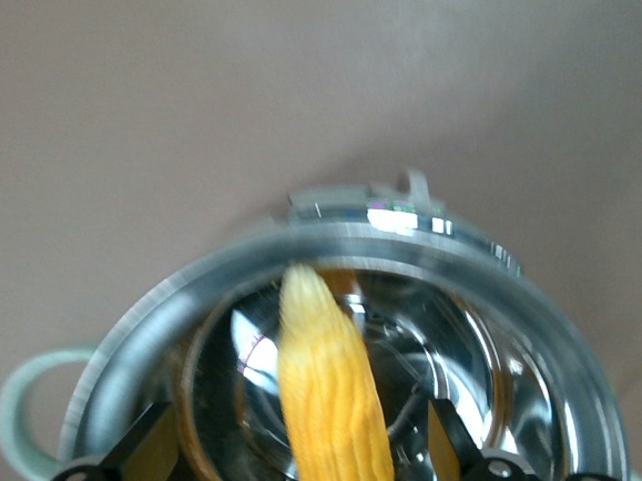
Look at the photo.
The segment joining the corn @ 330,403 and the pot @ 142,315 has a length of eight centimetres.
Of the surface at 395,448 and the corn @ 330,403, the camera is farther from the surface at 395,448.
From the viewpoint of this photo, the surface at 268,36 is twenty-eight centimetres away.
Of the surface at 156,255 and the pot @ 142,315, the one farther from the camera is the surface at 156,255.
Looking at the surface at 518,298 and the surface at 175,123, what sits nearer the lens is the surface at 518,298.
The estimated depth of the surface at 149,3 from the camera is twenty-eight centimetres.
